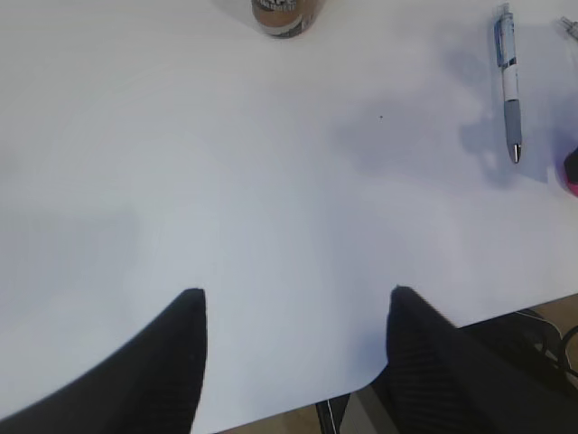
Are the gripper and the coffee bottle aligned to within 4 cm?
[a] No
[b] Yes
a
I need to line up with the pen near 504,26. How far sideways?
[a] 18.9 cm right
[b] 18.9 cm left
a
What's the remaining forward stroke to the coffee bottle?
[a] 47.3 cm
[b] 73.9 cm
[c] 19.3 cm
[d] 30.2 cm
d
